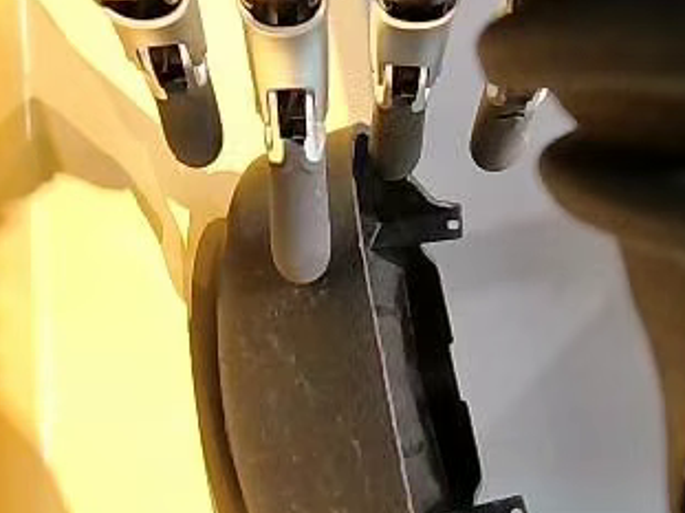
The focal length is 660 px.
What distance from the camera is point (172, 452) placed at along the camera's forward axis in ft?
0.54

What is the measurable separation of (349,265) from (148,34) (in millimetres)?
74

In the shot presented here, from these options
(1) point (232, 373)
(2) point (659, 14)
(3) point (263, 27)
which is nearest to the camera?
(2) point (659, 14)

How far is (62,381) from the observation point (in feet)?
0.42

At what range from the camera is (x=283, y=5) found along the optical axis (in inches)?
4.80

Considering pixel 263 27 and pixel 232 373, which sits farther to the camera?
pixel 232 373

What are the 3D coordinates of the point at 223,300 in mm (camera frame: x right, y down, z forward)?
(-31, 12, 177)

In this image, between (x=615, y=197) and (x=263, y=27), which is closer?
(x=615, y=197)

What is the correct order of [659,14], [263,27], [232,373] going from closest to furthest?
[659,14] < [263,27] < [232,373]

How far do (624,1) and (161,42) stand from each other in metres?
0.10

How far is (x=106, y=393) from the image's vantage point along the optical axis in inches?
5.53

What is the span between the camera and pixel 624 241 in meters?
0.06

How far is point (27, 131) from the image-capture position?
0.13m

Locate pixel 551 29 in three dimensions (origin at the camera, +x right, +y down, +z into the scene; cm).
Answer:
(1.8, -2.0, 5.8)

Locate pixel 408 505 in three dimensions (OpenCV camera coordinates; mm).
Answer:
(17, 62, 162)

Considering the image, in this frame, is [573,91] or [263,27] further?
[263,27]

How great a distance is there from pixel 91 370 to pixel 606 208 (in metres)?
0.11

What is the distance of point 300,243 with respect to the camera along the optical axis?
0.16 meters

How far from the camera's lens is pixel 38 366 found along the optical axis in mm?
122

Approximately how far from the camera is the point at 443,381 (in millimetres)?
298

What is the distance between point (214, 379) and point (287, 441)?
0.110ft

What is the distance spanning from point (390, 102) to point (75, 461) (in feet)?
0.33

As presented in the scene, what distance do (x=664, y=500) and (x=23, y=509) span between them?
77.3cm
